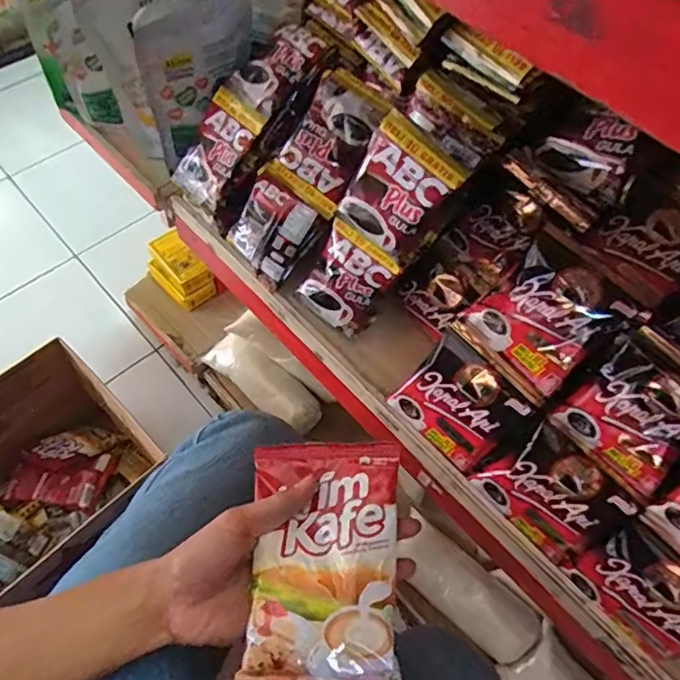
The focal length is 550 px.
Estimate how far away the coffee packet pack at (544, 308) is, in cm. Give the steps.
Endpoints: (602, 276), (504, 377)
Actual size ≈ 10.6 cm
Apparent size = sqrt((602 - 504)^2 + (377 - 276)^2) = 141 px
Depth = focal length * actual size / apparent size = 550 * 10.6 / 141 = 41.3 cm
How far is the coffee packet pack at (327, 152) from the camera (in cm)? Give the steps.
Endpoints: (368, 85), (298, 197)
Actual size ≈ 11.8 cm
Apparent size = sqrt((368 - 298)^2 + (197 - 85)^2) = 132 px
Depth = focal length * actual size / apparent size = 550 * 11.8 / 132 = 49.2 cm
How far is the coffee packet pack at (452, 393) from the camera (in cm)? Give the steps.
Endpoints: (420, 365), (509, 445)
Actual size ≈ 10.0 cm
Apparent size = sqrt((509 - 420)^2 + (445 - 365)^2) = 120 px
Depth = focal length * actual size / apparent size = 550 * 10.0 / 120 = 45.8 cm
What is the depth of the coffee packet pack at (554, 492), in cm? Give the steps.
Endpoints: (505, 457), (596, 544)
Actual size ≈ 9.9 cm
Apparent size = sqrt((596 - 505)^2 + (544 - 457)^2) = 126 px
Depth = focal length * actual size / apparent size = 550 * 9.9 / 126 = 43.2 cm
